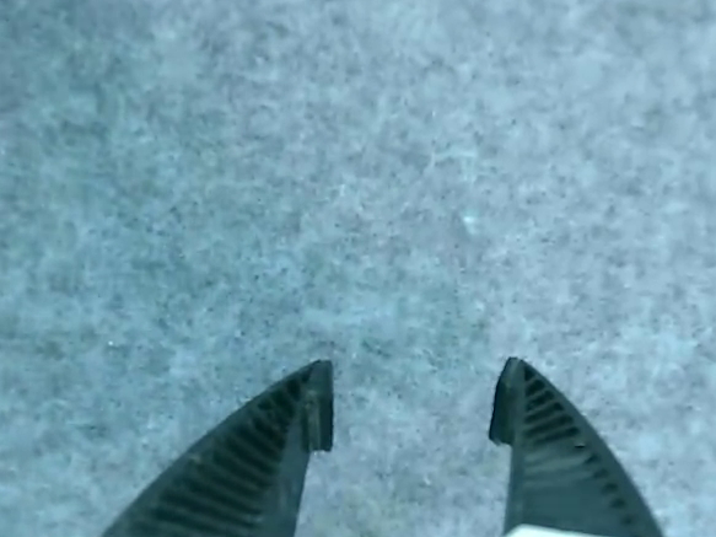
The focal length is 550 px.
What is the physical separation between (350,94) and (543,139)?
0.05 metres

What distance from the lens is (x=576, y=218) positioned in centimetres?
12.8

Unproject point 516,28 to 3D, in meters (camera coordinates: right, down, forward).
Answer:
(0.036, -0.055, 0.127)

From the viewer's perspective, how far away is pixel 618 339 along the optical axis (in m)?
0.13

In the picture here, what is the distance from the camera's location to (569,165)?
0.417ft

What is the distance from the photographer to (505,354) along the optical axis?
129 mm

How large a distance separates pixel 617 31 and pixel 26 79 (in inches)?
5.32

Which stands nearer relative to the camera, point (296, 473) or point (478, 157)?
point (296, 473)

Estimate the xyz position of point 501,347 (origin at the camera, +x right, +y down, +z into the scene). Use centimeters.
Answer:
(3.4, 1.8, 12.9)

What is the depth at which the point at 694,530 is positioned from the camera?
129mm

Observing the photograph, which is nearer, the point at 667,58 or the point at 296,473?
the point at 296,473

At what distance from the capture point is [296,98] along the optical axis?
0.13 m

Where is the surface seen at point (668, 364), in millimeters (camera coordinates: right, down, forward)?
(73, 23, 129)

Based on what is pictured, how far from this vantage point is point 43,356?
0.13 meters

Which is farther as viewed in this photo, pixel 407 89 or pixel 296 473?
pixel 407 89

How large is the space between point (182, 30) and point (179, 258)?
5.2 centimetres

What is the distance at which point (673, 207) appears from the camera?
0.13 metres

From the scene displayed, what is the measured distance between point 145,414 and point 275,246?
0.05 metres

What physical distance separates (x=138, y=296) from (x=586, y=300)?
0.342 feet

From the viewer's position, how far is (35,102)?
0.13 m

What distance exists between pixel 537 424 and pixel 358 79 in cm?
8.3
